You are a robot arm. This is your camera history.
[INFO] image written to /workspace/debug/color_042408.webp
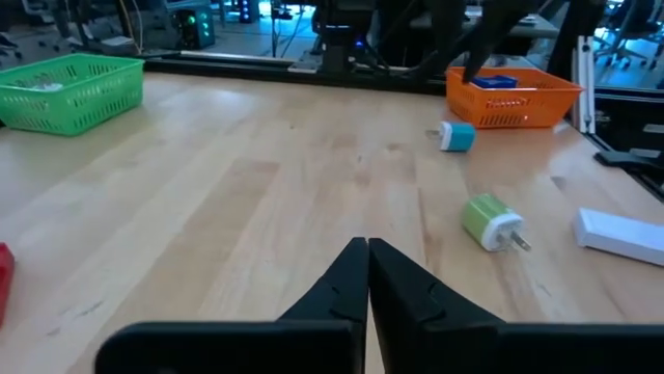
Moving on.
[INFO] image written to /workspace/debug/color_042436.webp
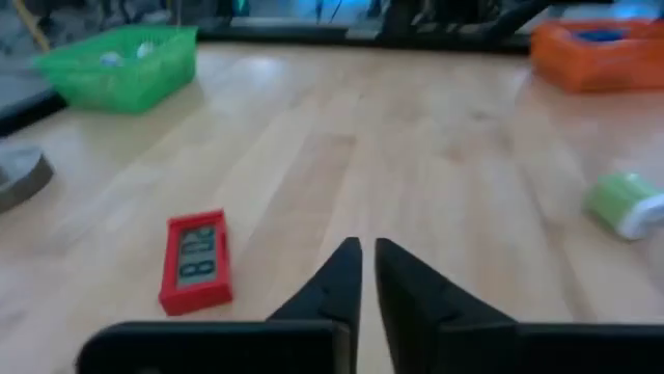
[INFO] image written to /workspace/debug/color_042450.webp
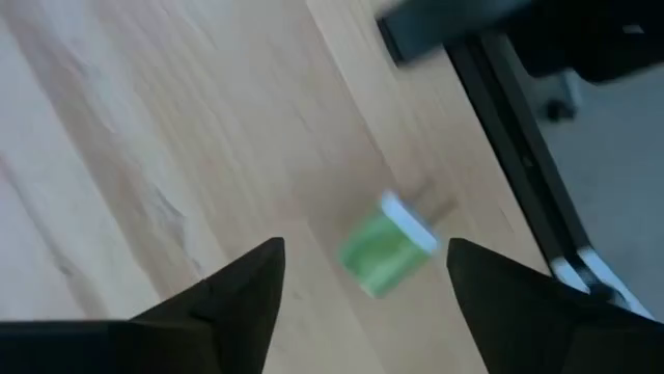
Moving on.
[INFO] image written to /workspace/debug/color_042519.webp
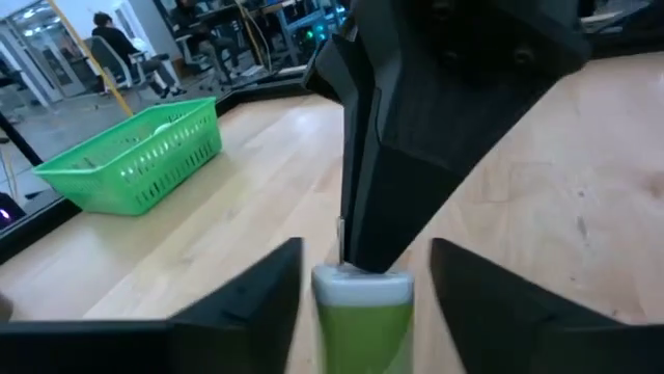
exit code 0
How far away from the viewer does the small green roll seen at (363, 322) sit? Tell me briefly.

0.092 metres from the camera.

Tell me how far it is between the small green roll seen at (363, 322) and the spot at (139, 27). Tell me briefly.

Estimated: 4.715 metres.

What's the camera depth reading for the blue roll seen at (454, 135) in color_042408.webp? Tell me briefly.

0.370 metres from the camera.

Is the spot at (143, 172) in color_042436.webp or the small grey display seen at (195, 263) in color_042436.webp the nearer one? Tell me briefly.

The small grey display seen at (195, 263) in color_042436.webp is nearer the lens.

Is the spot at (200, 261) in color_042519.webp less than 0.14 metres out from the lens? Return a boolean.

false

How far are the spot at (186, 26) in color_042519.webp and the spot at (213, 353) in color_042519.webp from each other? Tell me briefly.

It's about 4.458 metres.

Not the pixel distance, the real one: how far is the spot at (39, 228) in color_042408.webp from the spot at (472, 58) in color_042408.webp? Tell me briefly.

My estimate is 0.394 metres.

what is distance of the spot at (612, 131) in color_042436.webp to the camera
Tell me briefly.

Around 0.313 metres.

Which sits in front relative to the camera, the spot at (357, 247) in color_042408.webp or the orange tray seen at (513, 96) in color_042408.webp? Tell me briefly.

I'd say the spot at (357, 247) in color_042408.webp.

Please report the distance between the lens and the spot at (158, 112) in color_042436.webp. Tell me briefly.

0.369 metres, roughly.

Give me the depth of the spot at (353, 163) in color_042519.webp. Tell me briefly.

It's roughly 0.096 metres from the lens.

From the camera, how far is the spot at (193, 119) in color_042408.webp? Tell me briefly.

It's about 0.432 metres away.

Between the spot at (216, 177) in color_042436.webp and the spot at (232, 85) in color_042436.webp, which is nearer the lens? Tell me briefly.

The spot at (216, 177) in color_042436.webp, I think.

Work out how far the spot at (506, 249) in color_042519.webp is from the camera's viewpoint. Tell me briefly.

It's about 0.163 metres away.

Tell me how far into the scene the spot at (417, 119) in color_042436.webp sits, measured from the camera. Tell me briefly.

Looks like 0.340 metres.

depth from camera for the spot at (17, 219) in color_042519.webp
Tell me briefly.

Estimated at 0.332 metres.

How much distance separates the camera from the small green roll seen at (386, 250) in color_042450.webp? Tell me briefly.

The camera is 0.122 metres from the small green roll seen at (386, 250) in color_042450.webp.

